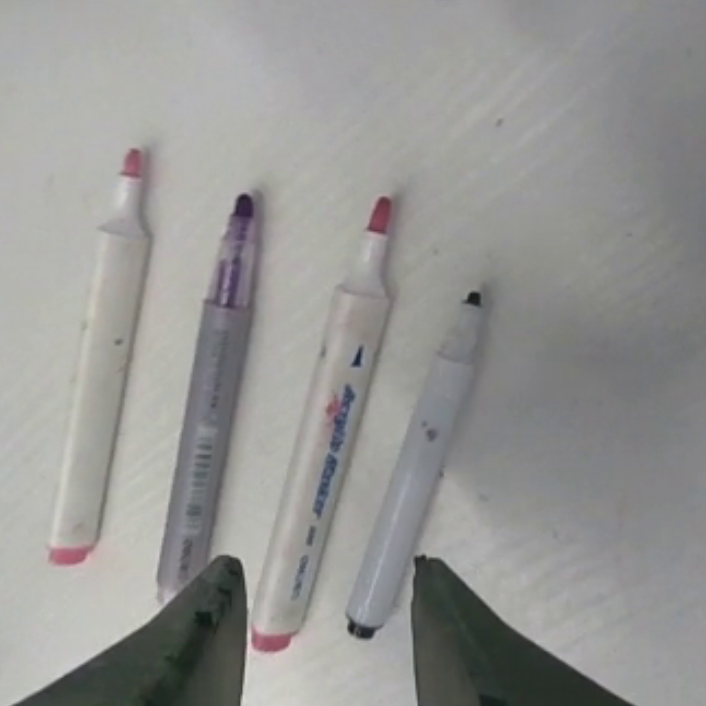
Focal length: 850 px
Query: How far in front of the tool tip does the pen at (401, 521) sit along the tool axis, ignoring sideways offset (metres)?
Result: Around 0.036m
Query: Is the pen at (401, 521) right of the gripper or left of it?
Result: Right
